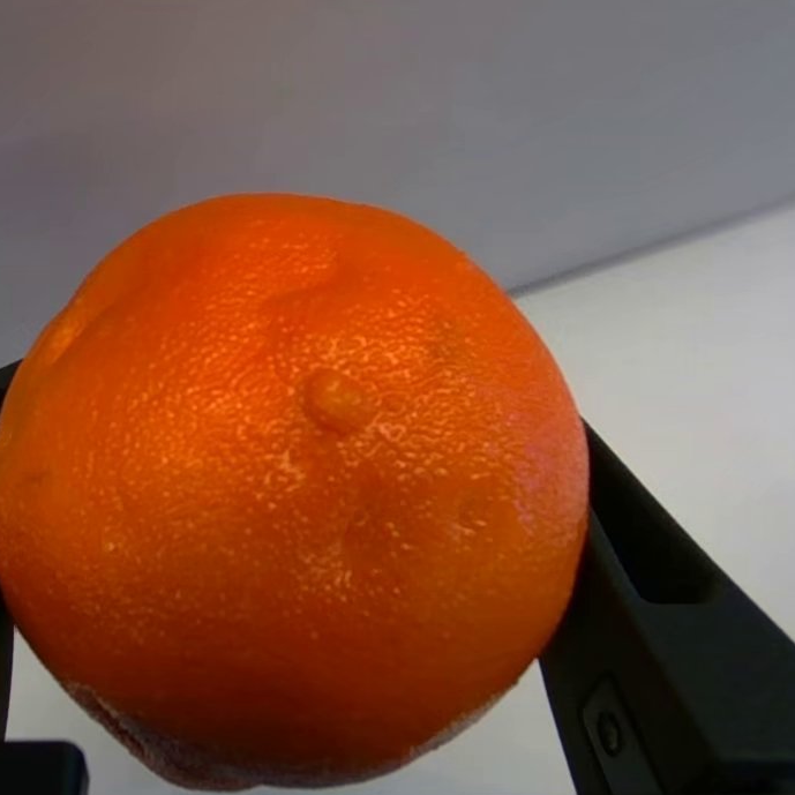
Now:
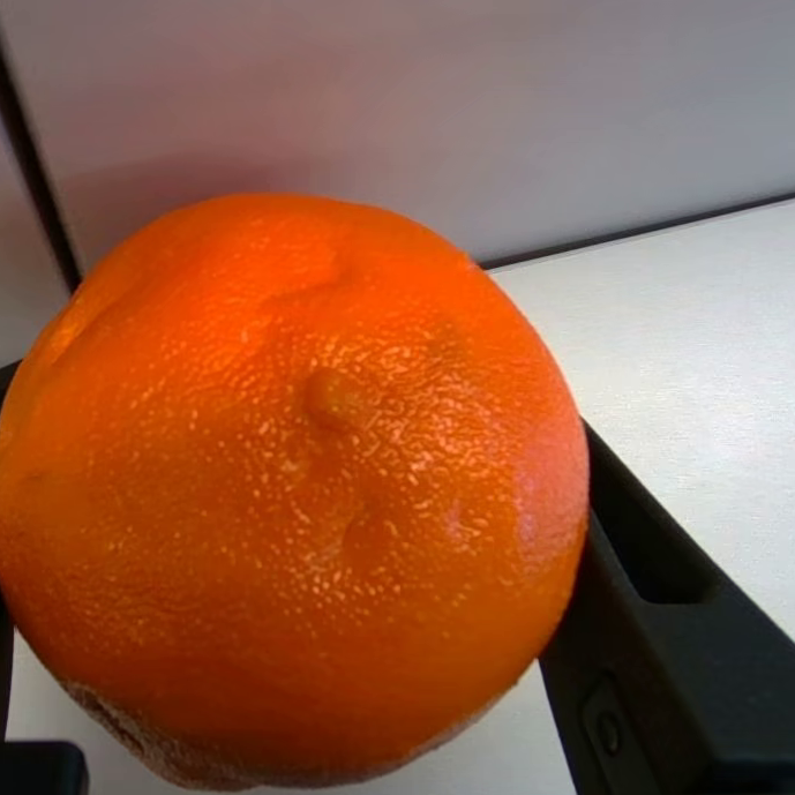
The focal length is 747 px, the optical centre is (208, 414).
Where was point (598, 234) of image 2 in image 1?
hidden
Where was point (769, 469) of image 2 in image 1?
hidden
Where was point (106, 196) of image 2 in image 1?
out of view
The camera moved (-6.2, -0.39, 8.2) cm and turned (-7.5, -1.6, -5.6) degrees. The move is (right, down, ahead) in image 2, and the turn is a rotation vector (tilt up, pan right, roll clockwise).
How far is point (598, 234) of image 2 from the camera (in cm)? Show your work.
Match in image 1: hidden, so can't triangulate
Depth by eye: about 17.1 cm
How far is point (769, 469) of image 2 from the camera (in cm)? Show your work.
Match in image 1: hidden, so can't triangulate
Depth by eye: about 15.8 cm
